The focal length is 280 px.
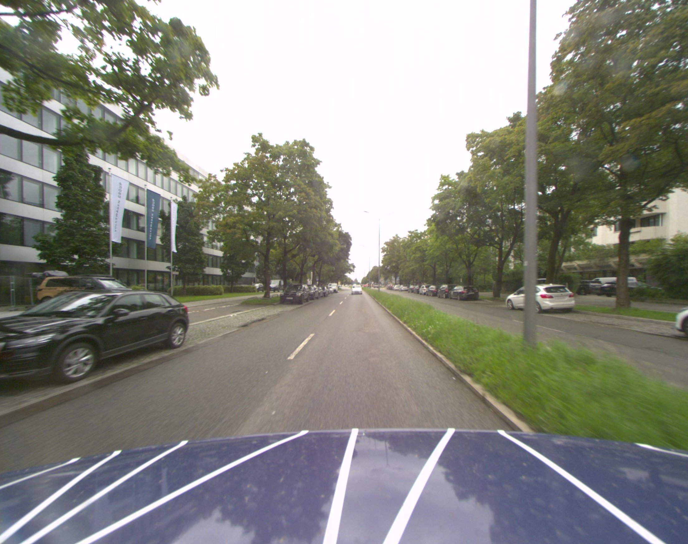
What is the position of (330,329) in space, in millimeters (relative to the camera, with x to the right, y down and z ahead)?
(-441, 2141, 10412)

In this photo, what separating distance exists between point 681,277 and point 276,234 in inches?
1036

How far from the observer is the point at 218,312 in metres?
16.7

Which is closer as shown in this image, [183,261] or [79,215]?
[79,215]

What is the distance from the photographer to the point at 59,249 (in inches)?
839

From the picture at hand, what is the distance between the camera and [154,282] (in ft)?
120

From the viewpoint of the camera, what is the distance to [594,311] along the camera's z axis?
548 inches

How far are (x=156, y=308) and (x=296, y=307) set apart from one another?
1472 cm

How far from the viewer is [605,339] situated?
8.07m

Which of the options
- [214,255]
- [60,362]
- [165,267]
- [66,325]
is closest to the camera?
[60,362]

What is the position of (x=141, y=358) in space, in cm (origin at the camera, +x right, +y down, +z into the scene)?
(-486, 210, 701)

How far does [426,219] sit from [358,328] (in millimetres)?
42668

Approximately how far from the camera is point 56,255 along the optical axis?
20.9m

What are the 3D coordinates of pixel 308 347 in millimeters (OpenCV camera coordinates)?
(-958, 2065, 7780)

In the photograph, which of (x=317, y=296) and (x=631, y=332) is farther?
(x=317, y=296)

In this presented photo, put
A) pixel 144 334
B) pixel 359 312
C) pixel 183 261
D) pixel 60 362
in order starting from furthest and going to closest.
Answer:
1. pixel 183 261
2. pixel 359 312
3. pixel 144 334
4. pixel 60 362

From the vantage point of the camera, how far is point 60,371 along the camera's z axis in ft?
15.3

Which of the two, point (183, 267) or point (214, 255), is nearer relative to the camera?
point (183, 267)

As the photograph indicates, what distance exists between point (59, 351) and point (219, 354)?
303 cm

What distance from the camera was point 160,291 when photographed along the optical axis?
124ft

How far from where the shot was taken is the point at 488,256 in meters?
44.8

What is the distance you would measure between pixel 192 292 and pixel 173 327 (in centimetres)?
3403

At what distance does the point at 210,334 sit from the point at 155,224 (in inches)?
836
